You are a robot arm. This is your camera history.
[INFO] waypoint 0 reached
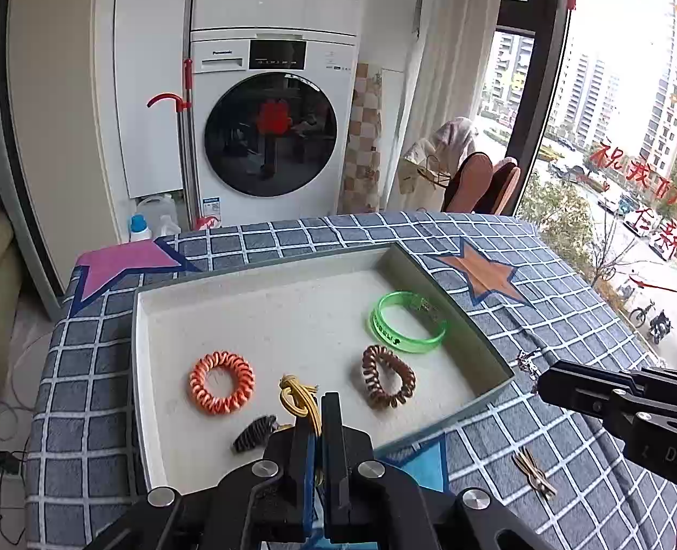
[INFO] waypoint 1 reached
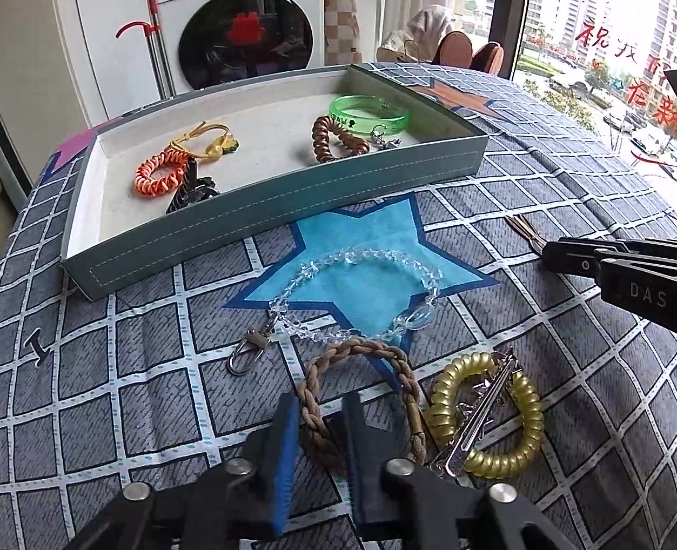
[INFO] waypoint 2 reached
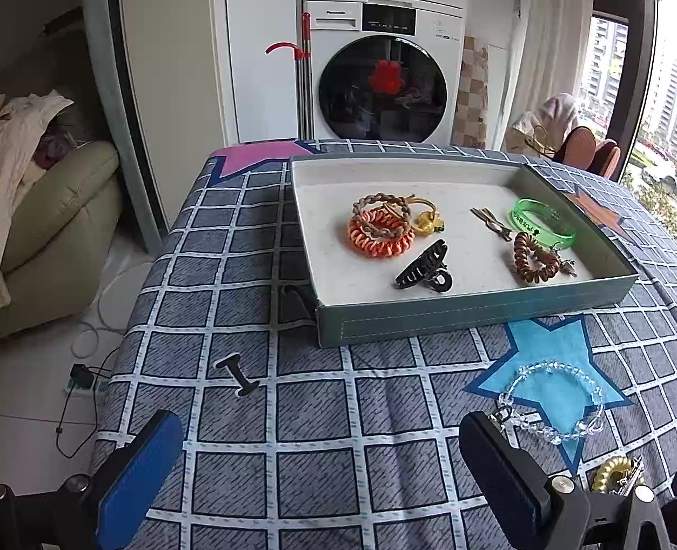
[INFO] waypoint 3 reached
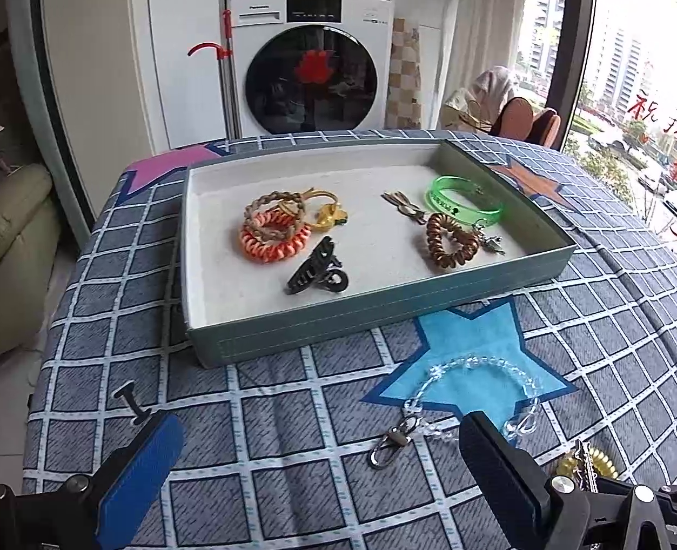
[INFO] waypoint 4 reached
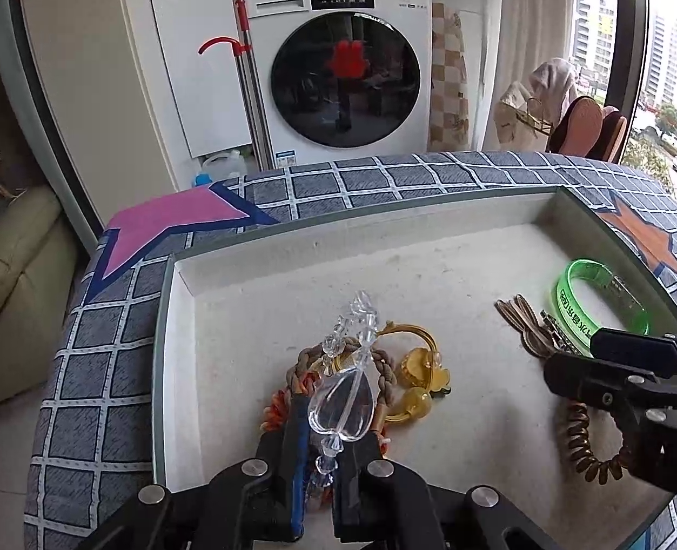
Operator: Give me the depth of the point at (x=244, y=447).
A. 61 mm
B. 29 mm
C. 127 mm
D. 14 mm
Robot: C
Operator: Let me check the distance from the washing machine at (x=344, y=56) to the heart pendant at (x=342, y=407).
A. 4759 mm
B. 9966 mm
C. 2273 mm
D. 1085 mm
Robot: D
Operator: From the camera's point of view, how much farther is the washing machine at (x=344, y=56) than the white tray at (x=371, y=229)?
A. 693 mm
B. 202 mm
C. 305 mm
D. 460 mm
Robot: A
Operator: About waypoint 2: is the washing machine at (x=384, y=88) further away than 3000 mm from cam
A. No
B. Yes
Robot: A
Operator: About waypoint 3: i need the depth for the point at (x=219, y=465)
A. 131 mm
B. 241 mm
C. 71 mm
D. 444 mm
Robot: A
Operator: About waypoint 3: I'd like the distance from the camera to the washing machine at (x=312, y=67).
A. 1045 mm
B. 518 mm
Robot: A
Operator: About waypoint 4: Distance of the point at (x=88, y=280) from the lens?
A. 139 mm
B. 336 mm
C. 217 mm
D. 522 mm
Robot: C
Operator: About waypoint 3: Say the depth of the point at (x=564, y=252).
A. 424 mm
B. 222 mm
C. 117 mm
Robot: B
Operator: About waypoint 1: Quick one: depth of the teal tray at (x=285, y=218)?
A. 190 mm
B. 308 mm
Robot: A
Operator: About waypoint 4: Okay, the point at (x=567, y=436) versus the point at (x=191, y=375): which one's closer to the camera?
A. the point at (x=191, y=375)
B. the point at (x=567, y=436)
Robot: B
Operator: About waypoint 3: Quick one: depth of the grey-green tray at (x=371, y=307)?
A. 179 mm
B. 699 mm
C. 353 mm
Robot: A
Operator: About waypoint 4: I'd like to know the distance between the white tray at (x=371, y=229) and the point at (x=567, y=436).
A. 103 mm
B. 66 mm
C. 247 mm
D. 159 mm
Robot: D
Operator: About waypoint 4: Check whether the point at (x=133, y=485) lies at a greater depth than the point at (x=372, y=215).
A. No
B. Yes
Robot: A
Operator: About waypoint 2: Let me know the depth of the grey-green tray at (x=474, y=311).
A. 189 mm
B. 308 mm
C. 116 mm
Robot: A
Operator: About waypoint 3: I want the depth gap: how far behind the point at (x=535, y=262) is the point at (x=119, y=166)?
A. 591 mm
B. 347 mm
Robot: A
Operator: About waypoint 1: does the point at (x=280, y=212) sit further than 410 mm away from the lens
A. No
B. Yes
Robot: A
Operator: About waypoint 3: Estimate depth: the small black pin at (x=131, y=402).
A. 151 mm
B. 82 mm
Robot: A
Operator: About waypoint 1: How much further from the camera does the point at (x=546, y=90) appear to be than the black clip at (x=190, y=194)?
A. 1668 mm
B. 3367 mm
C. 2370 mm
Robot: B
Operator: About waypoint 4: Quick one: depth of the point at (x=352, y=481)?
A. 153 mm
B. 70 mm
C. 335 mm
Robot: B
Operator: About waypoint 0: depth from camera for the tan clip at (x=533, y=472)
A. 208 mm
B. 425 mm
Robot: A
